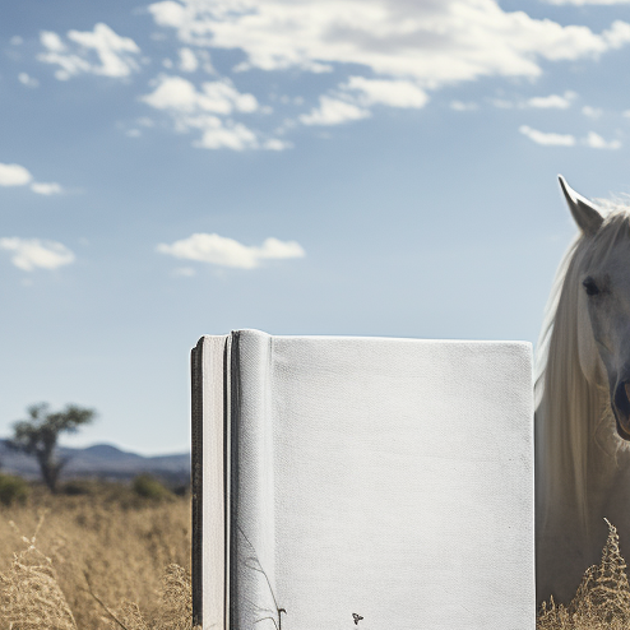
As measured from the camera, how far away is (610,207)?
344 centimetres

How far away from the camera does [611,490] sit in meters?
3.15

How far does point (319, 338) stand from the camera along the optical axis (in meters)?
2.06

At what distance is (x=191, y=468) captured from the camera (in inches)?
87.2

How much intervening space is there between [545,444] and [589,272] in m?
0.70

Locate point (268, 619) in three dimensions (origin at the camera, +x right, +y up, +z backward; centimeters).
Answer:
(-11, -69, -193)

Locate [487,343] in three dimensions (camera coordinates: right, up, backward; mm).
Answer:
(407, -70, -2042)

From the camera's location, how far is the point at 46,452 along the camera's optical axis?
67580mm

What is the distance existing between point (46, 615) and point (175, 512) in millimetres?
6986

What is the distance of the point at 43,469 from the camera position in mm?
65310

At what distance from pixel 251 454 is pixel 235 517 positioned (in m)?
0.15

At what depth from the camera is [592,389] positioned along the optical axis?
3154 mm

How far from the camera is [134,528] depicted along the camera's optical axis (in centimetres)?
799

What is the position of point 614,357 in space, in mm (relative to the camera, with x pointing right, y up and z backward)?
(1018, -146, -2914)

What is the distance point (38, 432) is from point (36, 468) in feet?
45.5

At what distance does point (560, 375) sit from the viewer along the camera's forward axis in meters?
3.32
